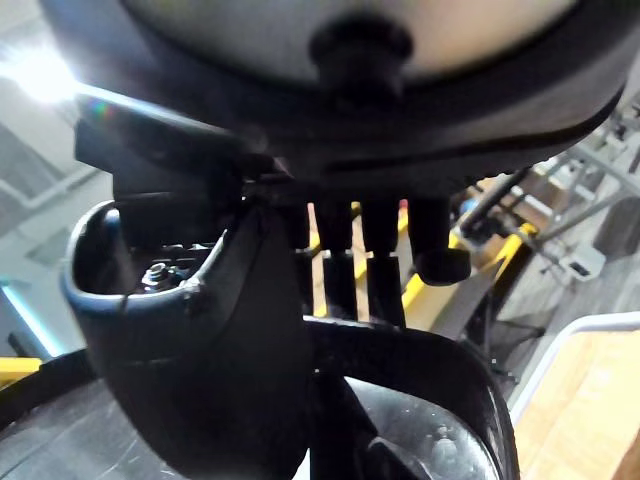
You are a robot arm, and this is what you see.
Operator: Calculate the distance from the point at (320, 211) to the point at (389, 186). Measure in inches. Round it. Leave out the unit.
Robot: 2
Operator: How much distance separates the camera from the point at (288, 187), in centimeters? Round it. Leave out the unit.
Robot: 8
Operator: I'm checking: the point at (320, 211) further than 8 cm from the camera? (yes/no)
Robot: yes
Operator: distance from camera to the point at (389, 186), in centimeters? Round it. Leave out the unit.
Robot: 7
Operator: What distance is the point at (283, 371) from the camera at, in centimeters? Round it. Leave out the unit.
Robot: 8
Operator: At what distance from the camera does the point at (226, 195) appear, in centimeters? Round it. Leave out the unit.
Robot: 7
